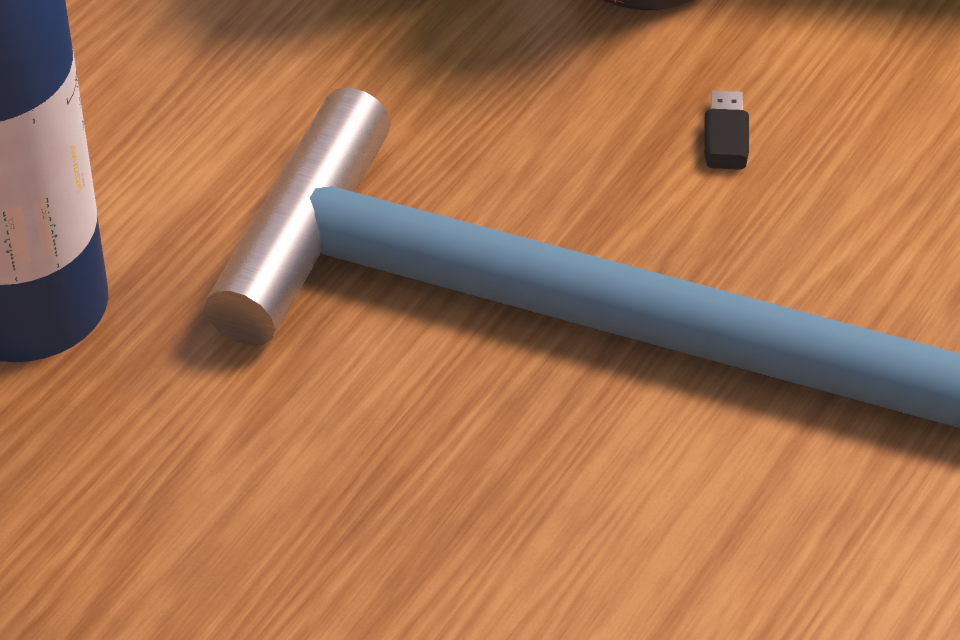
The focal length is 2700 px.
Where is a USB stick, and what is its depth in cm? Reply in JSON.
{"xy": [726, 131], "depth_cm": 101.6}
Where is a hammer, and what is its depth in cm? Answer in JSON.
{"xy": [542, 280], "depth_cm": 94.6}
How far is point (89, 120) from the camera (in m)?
1.03
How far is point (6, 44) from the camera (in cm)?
84.7
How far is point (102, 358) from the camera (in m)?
0.95
